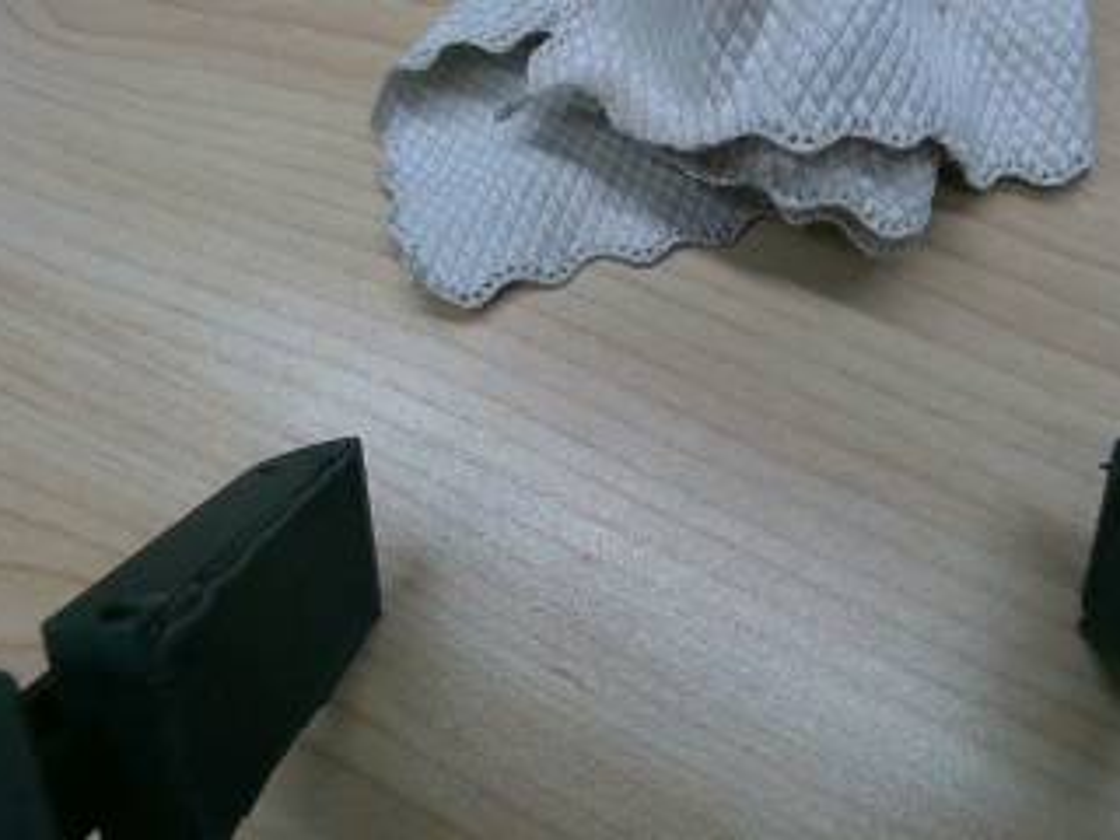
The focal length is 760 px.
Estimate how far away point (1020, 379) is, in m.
0.110
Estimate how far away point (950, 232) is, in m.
0.123
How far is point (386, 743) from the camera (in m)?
0.089
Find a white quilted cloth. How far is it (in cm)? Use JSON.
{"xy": [694, 113], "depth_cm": 11.1}
